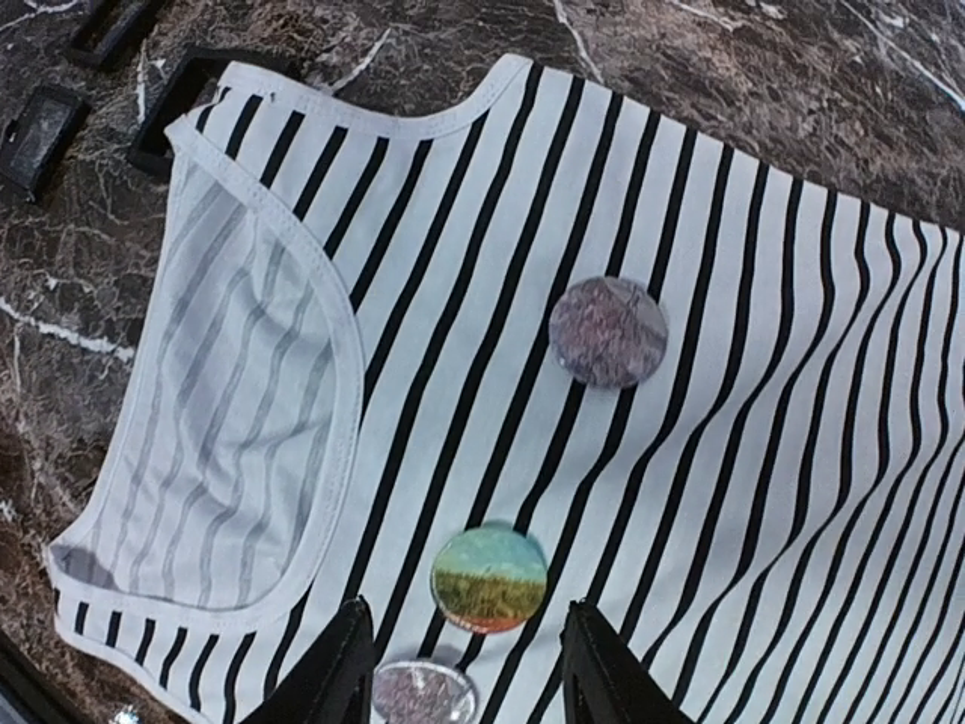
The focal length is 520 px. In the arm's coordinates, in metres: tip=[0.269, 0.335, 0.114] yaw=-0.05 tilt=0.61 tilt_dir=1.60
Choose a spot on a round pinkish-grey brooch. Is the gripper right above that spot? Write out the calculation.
Round pinkish-grey brooch: pixel (608, 325)
Where the gripper would land: (485, 541)
Offset right in the picture: about 0.046 m
Offset up in the picture: about 0.079 m
Picture right, in the arm's axes = (cos(yaw), sin(yaw)) = (cos(-0.05), sin(-0.05)) = (0.999, -0.050)
Picture up, in the arm's axes = (-sin(yaw), cos(yaw)) = (0.050, 0.999)
Move = offset right * picture right + offset up * picture up = 0.046 * (0.999, -0.050) + 0.079 * (0.050, 0.999) = (0.050, 0.077) m
New position = tip + move = (0.269, 0.335) + (0.050, 0.077) = (0.319, 0.412) m
Length of the move = sqrt(0.050^2 + 0.077^2) = 0.092 m
Lined up (within 0.02 m)? 0.092 >= 0.02, so no
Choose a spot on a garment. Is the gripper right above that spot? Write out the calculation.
Garment: pixel (350, 395)
Where the gripper would land: (485, 541)
Offset right in the picture: about -0.052 m
Offset up in the picture: about 0.054 m
Picture right, in the arm's axes = (cos(yaw), sin(yaw)) = (cos(-0.05), sin(-0.05)) = (0.999, -0.050)
Picture up, in the arm's axes = (-sin(yaw), cos(yaw)) = (0.050, 0.999)
Move = offset right * picture right + offset up * picture up = -0.052 * (0.999, -0.050) + 0.054 * (0.050, 0.999) = (-0.049, 0.057) m
New position = tip + move = (0.269, 0.335) + (-0.049, 0.057) = (0.220, 0.392) m
Length of the move = sqrt((-0.049)^2 + 0.057^2) = 0.075 m
Lined up (within 0.02 m)? 0.075 >= 0.02, so no
